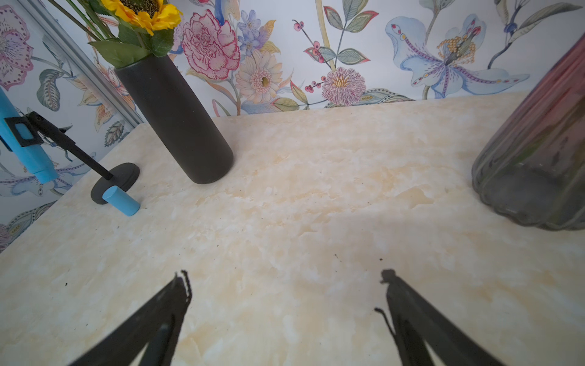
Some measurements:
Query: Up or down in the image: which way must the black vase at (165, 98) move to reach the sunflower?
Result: up
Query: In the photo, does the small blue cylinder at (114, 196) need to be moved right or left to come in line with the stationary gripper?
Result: right
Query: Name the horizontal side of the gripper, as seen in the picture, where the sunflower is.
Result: left
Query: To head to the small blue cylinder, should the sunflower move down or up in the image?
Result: down
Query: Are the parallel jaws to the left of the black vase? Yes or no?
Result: No.
